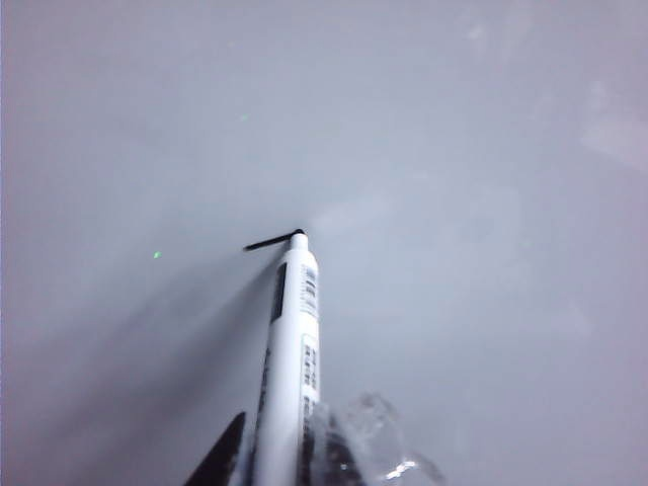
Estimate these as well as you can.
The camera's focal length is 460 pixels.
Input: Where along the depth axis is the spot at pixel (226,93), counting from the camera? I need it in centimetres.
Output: 16.8 centimetres
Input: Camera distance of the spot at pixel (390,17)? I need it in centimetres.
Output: 15.1 centimetres
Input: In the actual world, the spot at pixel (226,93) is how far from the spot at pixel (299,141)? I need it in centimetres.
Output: 3.1 centimetres
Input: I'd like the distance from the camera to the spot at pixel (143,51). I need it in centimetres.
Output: 16.8 centimetres
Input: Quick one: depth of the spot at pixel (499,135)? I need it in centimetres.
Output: 15.9 centimetres
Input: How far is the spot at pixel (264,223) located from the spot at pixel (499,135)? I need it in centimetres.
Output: 9.3 centimetres
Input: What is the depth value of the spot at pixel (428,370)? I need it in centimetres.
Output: 19.6 centimetres
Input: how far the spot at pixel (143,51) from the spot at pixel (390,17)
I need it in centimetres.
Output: 8.9 centimetres
